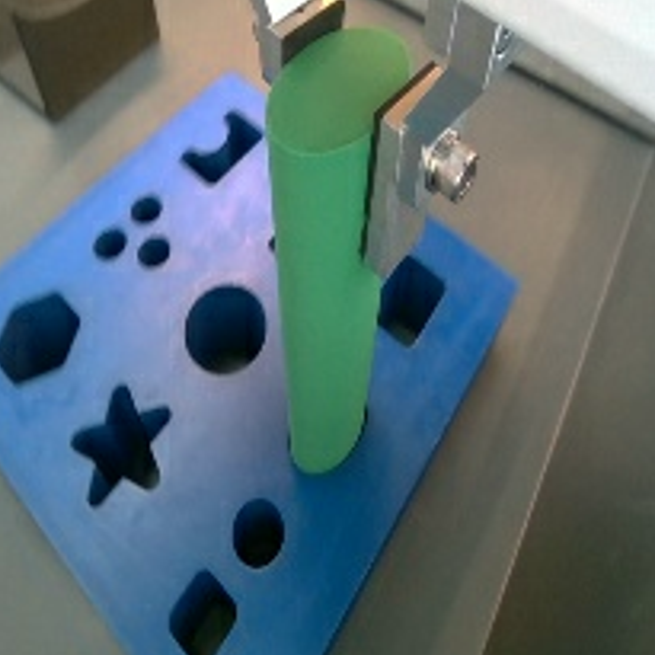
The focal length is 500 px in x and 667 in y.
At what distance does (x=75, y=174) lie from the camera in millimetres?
377

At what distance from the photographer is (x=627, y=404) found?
25.9cm

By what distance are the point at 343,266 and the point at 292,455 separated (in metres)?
0.110

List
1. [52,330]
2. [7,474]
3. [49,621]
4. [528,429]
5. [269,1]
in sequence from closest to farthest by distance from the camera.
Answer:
[269,1] < [7,474] < [49,621] < [52,330] < [528,429]

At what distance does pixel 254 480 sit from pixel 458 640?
12.1 centimetres

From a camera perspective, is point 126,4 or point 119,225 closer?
point 119,225

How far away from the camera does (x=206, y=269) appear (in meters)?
0.281

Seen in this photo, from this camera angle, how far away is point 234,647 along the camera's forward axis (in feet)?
0.666

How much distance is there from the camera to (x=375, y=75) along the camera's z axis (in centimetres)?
12.7

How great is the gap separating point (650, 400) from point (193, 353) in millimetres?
234

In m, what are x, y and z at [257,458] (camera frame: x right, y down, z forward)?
(-0.033, 0.046, 0.237)

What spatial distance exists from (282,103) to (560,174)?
34.6 cm

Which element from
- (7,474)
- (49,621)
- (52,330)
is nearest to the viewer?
(7,474)

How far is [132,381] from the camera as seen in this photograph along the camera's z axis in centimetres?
24.9

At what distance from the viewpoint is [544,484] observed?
290mm

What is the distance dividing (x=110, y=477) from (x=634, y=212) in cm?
39.3

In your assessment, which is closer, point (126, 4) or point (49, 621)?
point (49, 621)

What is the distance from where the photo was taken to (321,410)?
195 millimetres

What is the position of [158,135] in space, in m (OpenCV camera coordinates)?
(-0.113, -0.096, 0.326)

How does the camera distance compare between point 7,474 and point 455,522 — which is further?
point 455,522

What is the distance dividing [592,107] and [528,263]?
15.7cm

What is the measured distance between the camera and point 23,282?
0.272 m

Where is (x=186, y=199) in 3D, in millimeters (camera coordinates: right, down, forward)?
(-87, -59, 303)
